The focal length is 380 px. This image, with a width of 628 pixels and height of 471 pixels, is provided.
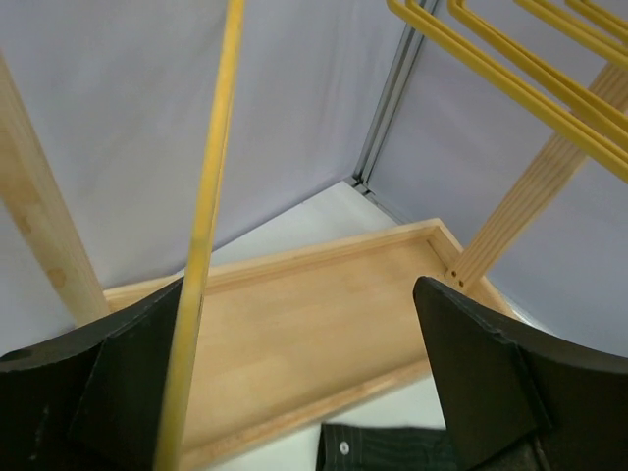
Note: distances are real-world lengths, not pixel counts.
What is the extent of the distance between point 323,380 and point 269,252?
23.0 centimetres

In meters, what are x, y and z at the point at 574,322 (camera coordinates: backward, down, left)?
(-0.672, 0.148, -0.460)

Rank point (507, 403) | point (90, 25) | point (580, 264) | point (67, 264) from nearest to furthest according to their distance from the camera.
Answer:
point (507, 403)
point (67, 264)
point (90, 25)
point (580, 264)

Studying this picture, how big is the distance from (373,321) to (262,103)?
35.3cm

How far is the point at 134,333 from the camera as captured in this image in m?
0.094

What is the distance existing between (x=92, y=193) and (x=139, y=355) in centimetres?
36.0

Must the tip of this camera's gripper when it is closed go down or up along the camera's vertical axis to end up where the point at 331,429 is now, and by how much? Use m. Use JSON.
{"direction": "down", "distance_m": 0.216}

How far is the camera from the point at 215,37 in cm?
38.0

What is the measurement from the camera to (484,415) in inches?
3.67

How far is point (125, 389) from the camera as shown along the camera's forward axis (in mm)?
90

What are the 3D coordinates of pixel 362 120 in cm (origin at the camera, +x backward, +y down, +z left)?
(-71.6, -22.3, -8.8)

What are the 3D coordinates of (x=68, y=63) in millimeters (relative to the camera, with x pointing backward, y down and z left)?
(-301, -140, 197)

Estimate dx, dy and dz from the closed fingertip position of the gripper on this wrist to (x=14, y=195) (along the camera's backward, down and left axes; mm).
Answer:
(-49, -42, 156)

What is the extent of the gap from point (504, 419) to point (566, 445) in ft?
0.058

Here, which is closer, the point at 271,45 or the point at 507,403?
the point at 507,403

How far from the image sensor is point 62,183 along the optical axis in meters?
0.364

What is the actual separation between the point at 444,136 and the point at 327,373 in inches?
18.10

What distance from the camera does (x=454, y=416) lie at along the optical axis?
11.2 centimetres

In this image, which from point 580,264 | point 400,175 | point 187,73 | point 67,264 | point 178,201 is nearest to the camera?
point 67,264

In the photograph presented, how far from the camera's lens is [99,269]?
0.472 metres

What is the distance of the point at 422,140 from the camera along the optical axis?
72.5cm

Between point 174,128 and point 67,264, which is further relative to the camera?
point 174,128

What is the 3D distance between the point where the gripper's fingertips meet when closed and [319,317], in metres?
0.437

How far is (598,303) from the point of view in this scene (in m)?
0.630

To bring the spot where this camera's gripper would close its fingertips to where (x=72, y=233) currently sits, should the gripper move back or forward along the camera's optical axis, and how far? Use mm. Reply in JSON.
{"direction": "forward", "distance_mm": 110}

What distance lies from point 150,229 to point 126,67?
21.5 cm
